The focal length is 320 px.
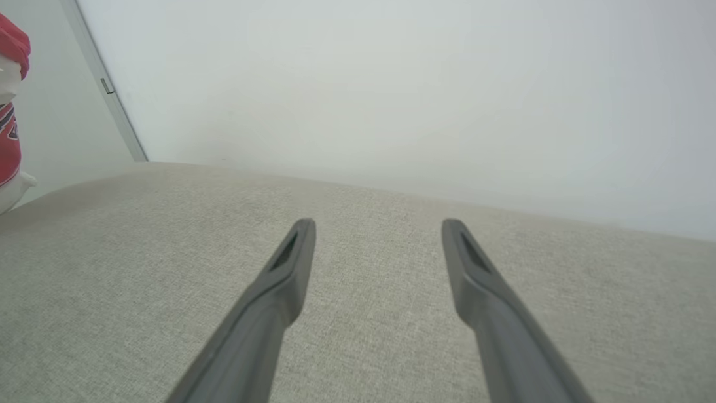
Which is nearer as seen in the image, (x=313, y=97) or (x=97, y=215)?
(x=97, y=215)

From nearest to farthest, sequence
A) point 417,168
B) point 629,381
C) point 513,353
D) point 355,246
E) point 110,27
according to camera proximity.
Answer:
point 513,353 → point 629,381 → point 355,246 → point 417,168 → point 110,27

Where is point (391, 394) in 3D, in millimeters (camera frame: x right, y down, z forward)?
(20, 115, 186)

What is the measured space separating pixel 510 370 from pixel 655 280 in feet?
0.958

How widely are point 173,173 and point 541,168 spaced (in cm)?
57.4

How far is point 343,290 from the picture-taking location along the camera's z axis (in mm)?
261

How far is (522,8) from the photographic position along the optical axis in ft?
1.287

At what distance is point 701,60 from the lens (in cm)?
33.9

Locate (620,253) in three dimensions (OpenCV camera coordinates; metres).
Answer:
(0.249, 0.049, 0.284)

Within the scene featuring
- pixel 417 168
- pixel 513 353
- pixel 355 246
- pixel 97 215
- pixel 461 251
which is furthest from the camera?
pixel 417 168

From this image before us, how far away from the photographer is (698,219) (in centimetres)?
41.3

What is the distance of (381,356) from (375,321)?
0.028m

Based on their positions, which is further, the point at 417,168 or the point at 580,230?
the point at 417,168

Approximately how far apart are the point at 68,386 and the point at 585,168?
60.1cm

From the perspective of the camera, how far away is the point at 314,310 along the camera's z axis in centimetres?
24.5

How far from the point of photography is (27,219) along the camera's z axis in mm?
422

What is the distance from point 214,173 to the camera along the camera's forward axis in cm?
51.6

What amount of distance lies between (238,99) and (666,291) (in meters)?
0.693

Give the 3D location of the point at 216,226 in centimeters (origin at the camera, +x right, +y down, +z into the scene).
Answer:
(-15.7, 2.8, 36.2)

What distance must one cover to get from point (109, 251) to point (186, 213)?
3.41 inches

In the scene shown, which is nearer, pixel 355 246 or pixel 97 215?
pixel 355 246

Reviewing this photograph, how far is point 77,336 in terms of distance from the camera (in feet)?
0.792

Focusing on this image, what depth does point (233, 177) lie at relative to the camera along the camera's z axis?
1.643 ft
